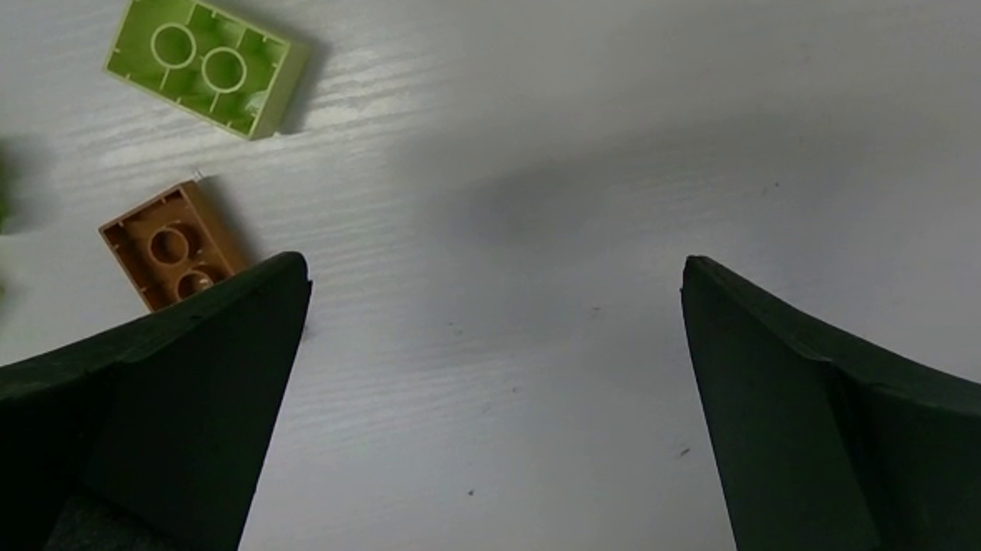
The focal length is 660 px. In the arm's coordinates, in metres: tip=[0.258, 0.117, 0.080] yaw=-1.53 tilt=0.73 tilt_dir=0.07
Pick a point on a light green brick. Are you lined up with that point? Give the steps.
Light green brick: at (187, 50)
Where the gripper would land, going straight down: (507, 215)
Offset right in the picture ≈ -0.097 m
Offset up in the picture ≈ 0.052 m
Picture right, in the arm's axes = (cos(yaw), sin(yaw)) = (cos(-1.53), sin(-1.53)) = (0.041, -0.999)
Picture up, in the arm's axes = (-sin(yaw), cos(yaw)) = (0.999, 0.041)
Move = offset right · picture right + offset up · picture up = -0.097 · (0.041, -0.999) + 0.052 · (0.999, 0.041) = (0.048, 0.099) m
New position = tip + move = (0.258, 0.117) + (0.048, 0.099) = (0.306, 0.216) m
Distance to move = √(0.048² + 0.099²) = 0.110 m
Lined up (within 0.02 m)? 0.110 ≥ 0.02, so no
